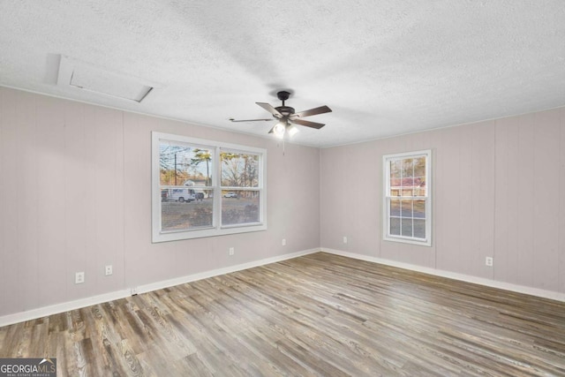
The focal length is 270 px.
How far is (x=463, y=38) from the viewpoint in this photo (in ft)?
6.32

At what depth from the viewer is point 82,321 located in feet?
9.29

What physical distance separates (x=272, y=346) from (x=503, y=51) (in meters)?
3.12

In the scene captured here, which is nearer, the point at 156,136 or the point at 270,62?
the point at 270,62

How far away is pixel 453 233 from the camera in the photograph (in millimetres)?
4379

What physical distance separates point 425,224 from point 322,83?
3.40 metres

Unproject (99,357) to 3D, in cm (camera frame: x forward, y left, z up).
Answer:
(222, 153, -141)

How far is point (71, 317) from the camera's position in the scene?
2.94 m

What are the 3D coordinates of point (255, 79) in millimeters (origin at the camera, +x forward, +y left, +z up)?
(2623, 266, 1074)

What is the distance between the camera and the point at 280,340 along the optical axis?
2492 millimetres

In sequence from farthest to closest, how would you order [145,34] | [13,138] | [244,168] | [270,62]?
[244,168] > [13,138] > [270,62] > [145,34]

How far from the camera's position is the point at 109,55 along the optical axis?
217 centimetres

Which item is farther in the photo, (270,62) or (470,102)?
(470,102)

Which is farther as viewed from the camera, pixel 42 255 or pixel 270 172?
pixel 270 172

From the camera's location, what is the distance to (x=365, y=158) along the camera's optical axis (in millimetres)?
5527

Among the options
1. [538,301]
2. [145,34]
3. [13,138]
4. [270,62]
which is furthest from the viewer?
[538,301]

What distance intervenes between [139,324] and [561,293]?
5.13 meters

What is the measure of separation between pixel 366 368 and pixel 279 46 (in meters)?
2.60

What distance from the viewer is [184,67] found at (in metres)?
2.38

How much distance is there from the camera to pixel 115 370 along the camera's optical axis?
205 cm

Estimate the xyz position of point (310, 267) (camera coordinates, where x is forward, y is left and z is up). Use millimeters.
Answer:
(4984, -523, -1477)

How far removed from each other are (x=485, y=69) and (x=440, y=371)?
259cm

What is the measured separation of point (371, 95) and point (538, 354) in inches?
112
